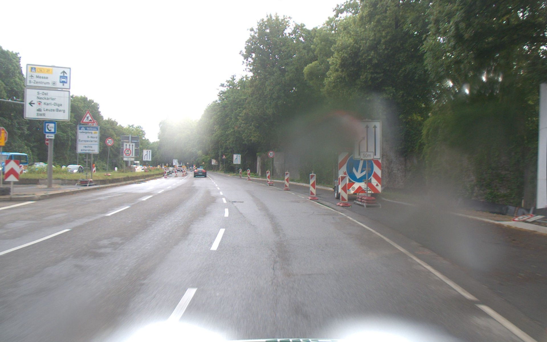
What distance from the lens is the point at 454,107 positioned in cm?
2415

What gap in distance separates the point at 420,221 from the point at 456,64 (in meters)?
7.14

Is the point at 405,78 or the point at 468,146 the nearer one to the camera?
the point at 468,146

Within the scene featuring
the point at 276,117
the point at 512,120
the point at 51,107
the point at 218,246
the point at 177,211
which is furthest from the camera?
the point at 276,117

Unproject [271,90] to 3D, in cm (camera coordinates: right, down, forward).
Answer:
(-84, -893, 5559)

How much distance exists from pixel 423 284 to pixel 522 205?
16.4 metres

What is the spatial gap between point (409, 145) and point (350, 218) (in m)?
15.6

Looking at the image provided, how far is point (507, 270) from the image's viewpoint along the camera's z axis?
22.5 ft

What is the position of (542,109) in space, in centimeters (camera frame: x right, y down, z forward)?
(840, -179, 1462)

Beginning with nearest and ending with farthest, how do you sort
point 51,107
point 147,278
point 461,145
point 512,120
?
point 147,278
point 512,120
point 461,145
point 51,107

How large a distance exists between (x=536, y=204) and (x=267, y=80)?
1800 inches

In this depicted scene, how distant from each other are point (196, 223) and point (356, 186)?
12.6 meters

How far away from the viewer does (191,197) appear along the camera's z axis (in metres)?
23.2

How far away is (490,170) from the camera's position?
2011cm

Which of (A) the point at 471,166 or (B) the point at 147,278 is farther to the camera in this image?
(A) the point at 471,166

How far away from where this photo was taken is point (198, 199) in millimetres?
21329

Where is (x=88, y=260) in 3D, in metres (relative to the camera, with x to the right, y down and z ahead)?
(-3.02, 1.40, 7.33)

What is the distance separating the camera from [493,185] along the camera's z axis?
20.3m

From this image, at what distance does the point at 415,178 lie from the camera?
2859 cm

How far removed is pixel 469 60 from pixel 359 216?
21.8ft

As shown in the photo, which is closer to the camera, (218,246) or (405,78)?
(218,246)

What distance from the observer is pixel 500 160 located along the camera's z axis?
20.2m

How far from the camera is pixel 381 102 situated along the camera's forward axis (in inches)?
1096
